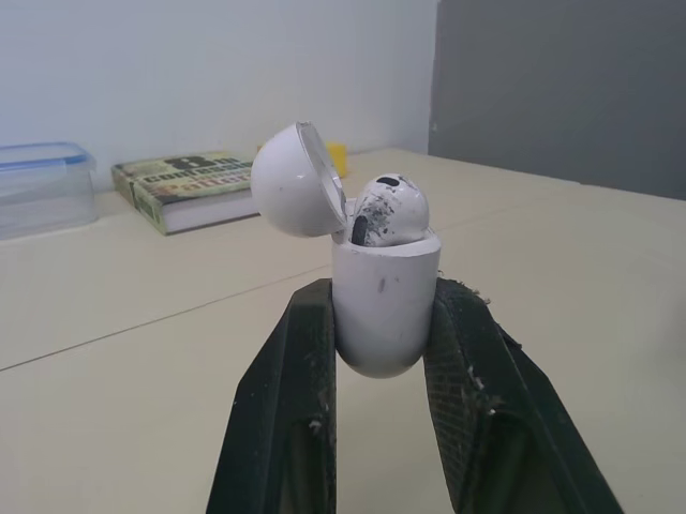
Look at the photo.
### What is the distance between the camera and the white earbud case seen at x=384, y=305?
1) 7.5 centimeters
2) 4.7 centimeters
1)

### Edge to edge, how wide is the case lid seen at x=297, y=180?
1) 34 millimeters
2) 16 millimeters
2)

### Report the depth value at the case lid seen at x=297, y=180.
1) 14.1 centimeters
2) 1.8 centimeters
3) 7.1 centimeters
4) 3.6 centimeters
3)

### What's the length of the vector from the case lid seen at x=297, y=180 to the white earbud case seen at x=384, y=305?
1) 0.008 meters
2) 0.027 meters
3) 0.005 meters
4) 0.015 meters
2)

